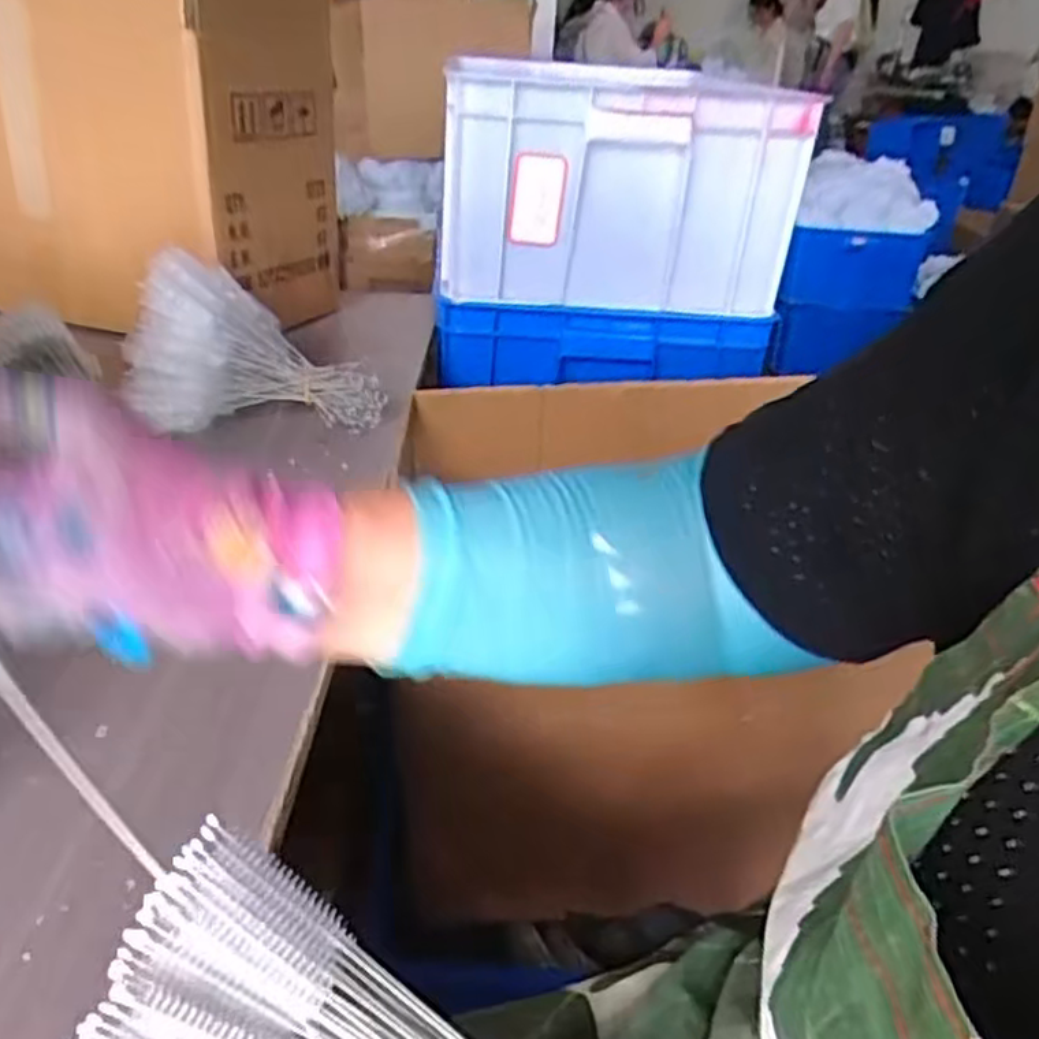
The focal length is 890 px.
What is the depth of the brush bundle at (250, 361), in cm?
77.7
